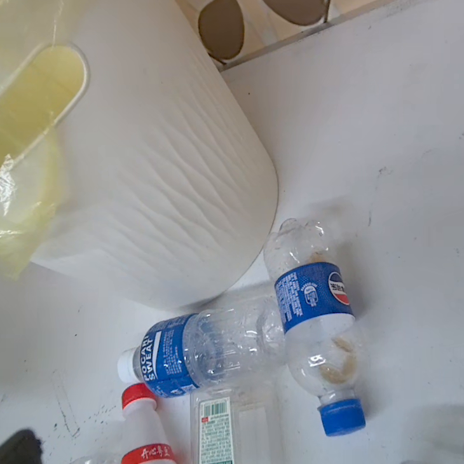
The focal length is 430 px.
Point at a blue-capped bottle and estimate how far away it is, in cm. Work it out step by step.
Location: (310, 288)
Edge pixels: (285, 333), (354, 318)
Size in the image = √((354 - 285)² + (333 - 318)²) = 71 px
Physical size ≈ 5.3 cm
Depth = focal length × physical size / size in the image = 430 × 5.3 / 71 = 32.1 cm
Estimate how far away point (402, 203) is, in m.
0.387
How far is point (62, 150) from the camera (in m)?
0.251
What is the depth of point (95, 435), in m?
0.440
